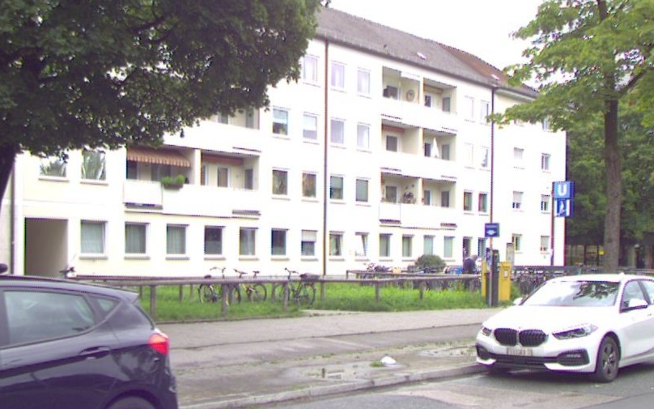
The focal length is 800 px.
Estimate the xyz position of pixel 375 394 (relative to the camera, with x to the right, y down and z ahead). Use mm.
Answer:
(566, 2196, 9669)

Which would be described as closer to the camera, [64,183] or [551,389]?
[551,389]

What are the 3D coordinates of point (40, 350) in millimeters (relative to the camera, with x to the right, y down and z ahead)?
(-1879, 914, 5041)

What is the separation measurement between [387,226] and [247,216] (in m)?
11.1

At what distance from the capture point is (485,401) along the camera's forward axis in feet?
30.3

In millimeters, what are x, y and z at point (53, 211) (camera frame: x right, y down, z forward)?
(-10646, 221, 30361)

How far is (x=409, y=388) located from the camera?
10.3 meters

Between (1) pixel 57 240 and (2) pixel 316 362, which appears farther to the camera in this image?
(1) pixel 57 240

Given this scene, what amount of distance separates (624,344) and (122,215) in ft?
80.9

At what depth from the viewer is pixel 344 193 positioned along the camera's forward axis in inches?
1737

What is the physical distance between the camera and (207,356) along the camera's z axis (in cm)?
1162

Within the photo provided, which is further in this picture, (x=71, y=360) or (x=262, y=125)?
(x=262, y=125)

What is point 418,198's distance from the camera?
49547mm

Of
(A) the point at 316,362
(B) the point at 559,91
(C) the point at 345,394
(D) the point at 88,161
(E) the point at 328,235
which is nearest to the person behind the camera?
(C) the point at 345,394

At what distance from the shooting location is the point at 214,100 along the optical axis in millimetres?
17965

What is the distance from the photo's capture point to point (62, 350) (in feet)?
16.9

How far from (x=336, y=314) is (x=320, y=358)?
6.69m

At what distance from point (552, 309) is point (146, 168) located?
26.3m

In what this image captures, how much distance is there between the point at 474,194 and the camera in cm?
5421

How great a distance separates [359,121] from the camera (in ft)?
149

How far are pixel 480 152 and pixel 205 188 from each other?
24.1 meters

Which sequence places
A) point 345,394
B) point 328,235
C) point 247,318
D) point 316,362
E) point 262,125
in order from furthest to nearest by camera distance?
point 328,235
point 262,125
point 247,318
point 316,362
point 345,394

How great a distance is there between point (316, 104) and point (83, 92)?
28887 millimetres
